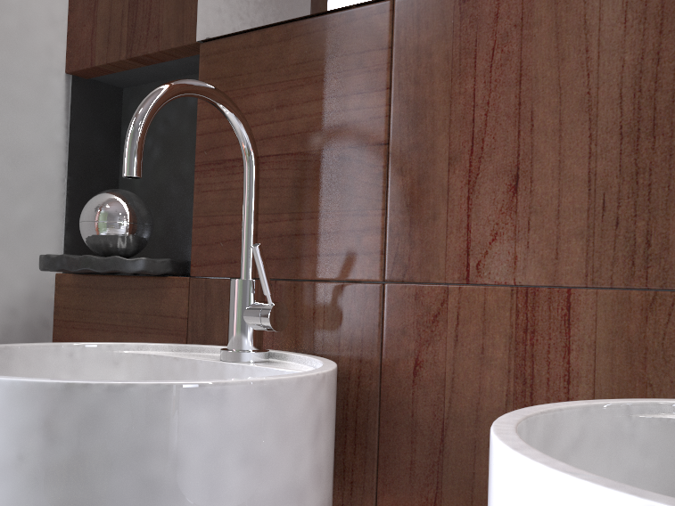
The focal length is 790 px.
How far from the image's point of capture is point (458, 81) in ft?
2.71

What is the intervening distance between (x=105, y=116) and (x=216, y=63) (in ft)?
1.18

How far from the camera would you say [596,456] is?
1.89 feet

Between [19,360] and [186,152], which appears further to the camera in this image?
[186,152]

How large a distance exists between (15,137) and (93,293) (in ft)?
0.87

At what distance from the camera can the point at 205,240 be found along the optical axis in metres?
1.05

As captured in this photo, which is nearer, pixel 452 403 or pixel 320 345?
pixel 452 403

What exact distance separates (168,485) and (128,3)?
2.66ft

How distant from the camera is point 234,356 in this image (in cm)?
90

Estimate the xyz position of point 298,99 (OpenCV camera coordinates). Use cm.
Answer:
(-5, -19, 96)

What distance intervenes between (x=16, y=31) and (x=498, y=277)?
0.85 metres

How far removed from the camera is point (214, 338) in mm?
1028

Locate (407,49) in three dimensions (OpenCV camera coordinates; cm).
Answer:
(8, -22, 87)

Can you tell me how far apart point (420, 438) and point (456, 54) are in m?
0.41

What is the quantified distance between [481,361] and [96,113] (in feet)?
2.72

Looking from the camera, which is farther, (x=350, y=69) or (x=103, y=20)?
(x=103, y=20)

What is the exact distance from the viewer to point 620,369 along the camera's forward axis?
2.31ft

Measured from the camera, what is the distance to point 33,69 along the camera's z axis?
123 centimetres

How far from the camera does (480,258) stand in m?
0.80

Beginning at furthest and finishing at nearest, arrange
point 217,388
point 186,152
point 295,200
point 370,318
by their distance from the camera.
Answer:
point 186,152 → point 295,200 → point 370,318 → point 217,388

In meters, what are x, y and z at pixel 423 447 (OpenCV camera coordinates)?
(0.09, 0.20, 0.83)

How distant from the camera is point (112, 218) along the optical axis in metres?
1.10

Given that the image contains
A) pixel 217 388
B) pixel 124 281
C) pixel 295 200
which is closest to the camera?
pixel 217 388
